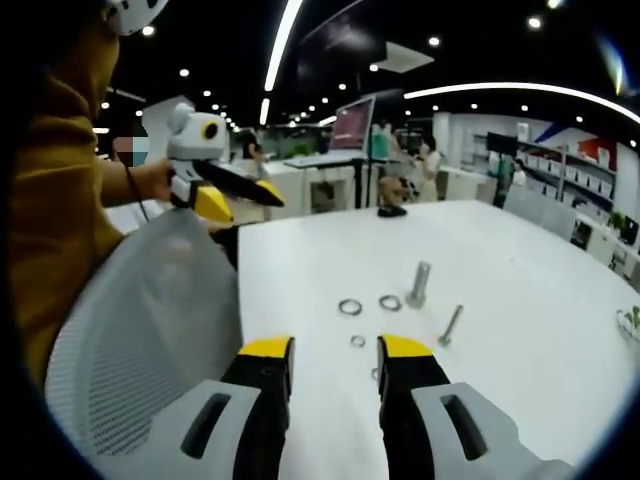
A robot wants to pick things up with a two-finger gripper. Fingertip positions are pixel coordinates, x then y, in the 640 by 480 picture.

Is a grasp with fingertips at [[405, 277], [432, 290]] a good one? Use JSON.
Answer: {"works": true}

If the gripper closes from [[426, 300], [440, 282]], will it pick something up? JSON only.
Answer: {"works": false, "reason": "misses"}

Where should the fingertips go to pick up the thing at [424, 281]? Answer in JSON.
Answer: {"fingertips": [[407, 282], [432, 282]]}

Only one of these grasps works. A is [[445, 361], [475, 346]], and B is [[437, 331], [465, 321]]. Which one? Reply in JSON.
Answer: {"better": "B", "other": "misses"}

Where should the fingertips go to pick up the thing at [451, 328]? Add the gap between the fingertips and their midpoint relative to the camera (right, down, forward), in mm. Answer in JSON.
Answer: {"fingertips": [[434, 324], [468, 327]], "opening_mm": 47, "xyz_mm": [147, 96, 206]}

